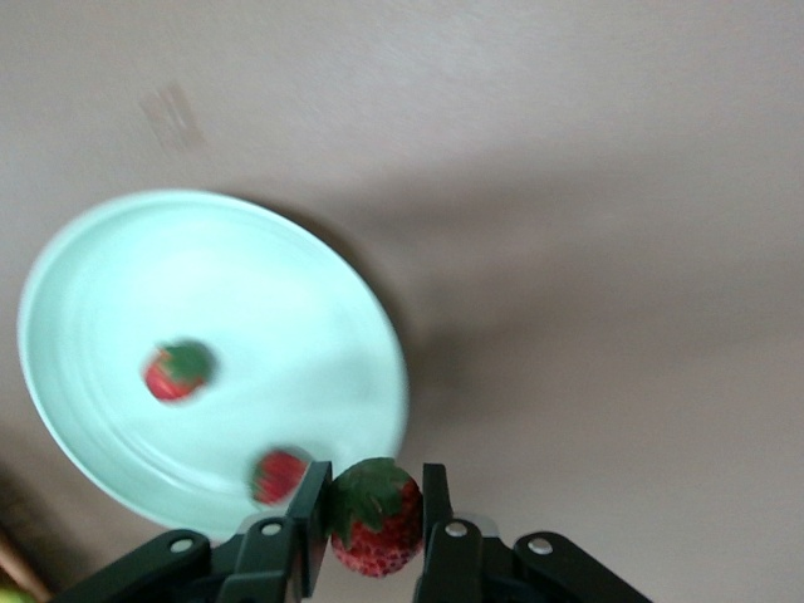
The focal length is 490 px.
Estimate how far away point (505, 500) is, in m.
0.289
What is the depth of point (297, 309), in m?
0.253
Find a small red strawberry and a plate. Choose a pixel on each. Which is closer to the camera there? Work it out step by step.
Small red strawberry: at (374, 532), depth: about 13.3 cm
Plate: at (151, 270), depth: about 25.0 cm
Depths: 13.3 < 25.0
Answer: small red strawberry
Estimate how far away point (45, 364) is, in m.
0.256
